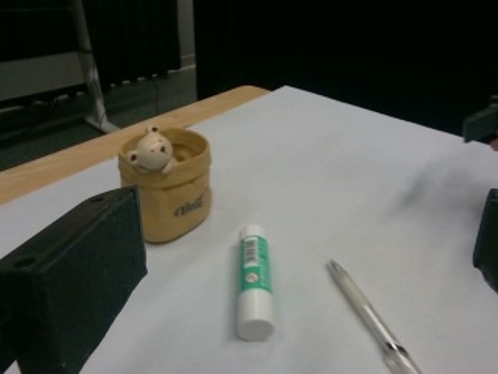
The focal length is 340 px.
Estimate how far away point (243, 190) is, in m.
0.380
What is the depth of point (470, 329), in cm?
25.5
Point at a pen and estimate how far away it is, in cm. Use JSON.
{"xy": [388, 340], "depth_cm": 23.7}
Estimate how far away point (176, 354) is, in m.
0.220
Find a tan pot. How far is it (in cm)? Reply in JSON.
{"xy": [175, 194], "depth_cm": 28.1}
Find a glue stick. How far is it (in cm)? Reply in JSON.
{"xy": [256, 317], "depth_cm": 22.3}
